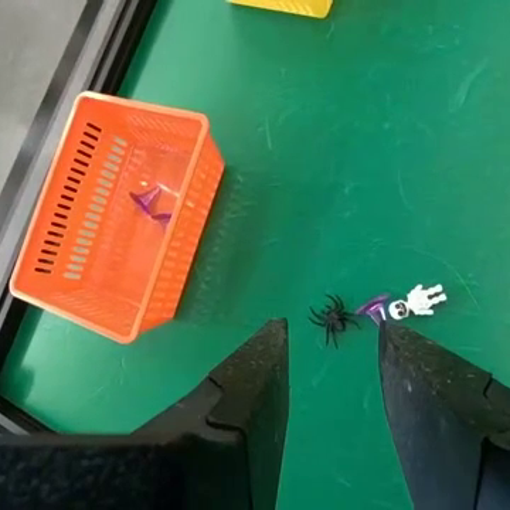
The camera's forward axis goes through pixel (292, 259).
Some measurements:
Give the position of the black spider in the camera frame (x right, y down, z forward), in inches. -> (1.1, 1.5, 11.9)
